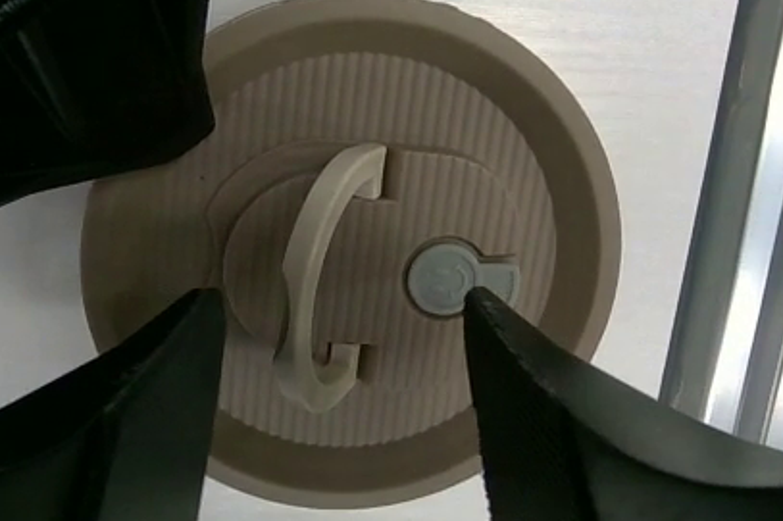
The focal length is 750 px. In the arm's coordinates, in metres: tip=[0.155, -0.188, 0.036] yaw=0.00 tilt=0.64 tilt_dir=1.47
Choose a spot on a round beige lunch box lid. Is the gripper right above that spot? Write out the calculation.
Round beige lunch box lid: pixel (127, 287)
Where the gripper would land: (334, 290)
Gap right in the picture ~ -0.043 m
Gap up in the picture ~ 0.002 m
Picture right, in the arm's axes = (cos(yaw), sin(yaw)) = (cos(0.00), sin(0.00)) = (1.000, 0.000)
Picture up, in the arm's axes = (-sin(yaw), cos(yaw)) = (0.000, 1.000)
Move = gap right * picture right + gap up * picture up = -0.043 * (1.000, 0.000) + 0.002 * (0.000, 1.000) = (-0.043, 0.002) m
Target = tip + move = (0.155, -0.188) + (-0.043, 0.002) = (0.112, -0.186) m
Length of the move = sqrt((-0.043)**2 + 0.002**2) = 0.043 m
Lined up (within 0.02 m)? 0.043 >= 0.02, so no
